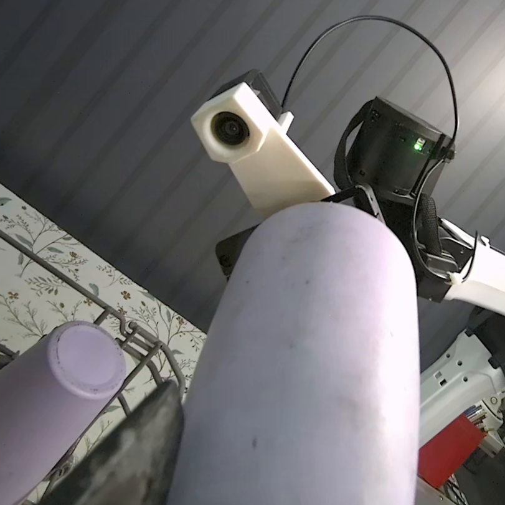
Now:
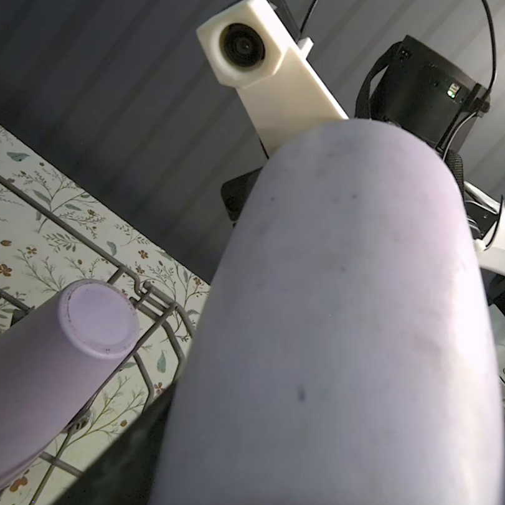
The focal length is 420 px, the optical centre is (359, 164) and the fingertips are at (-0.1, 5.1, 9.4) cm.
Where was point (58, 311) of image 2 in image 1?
[48, 354]
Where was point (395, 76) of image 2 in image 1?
[368, 134]
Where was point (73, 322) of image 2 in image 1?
[62, 364]
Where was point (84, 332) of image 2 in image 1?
[73, 373]
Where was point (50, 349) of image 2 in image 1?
[38, 393]
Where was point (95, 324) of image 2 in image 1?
[83, 365]
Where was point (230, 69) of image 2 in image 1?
[220, 148]
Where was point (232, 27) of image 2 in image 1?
[221, 114]
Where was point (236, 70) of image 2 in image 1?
[226, 148]
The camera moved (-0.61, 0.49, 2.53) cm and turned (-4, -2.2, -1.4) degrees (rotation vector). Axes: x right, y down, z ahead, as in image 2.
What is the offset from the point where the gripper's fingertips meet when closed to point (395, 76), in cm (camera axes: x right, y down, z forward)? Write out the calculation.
Match in image 1: (368, 134)
Lens distortion: small, but non-square pixels can throw off triangulation
Estimated depth ~ 27.8 cm
Right of the camera ~ 2.4 cm
Down from the camera ~ -5.4 cm
From the fingertips = (right, down, depth) - fingertips = (2.4, -5.4, 27.8) - (-0.1, 5.1, 9.4) = (2.5, -10.5, 18.4) cm
Is that point where the fingertips would close? no
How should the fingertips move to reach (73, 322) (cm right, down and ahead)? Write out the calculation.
Match in image 1: (62, 364)
Lens distortion: small
With the camera's turn undone = (62, 364) rotated by (4, 2.2, 1.4) degrees = (89, 318)
Disparity in x = 89 - 73 = 16 px
Pixels from centre = 89 - 359 = -270 px
Depth = (focal length * move right - pixels from centre * move ahead) / disparity = (420 * (-0.61) - (-270) * 2.53) / 16 = (-256.2 - (-683.1)) / 16 = 426.9 / 16 = 26.7 cm
Right of the camera ~ -18.3 cm
Down from the camera ~ 9.4 cm
From the fingertips = (right, down, depth) - fingertips = (-18.3, 9.4, 26.7) - (-0.1, 5.1, 9.4) = (-18.2, 4.3, 17.3) cm
Is that point where the fingertips would close? no
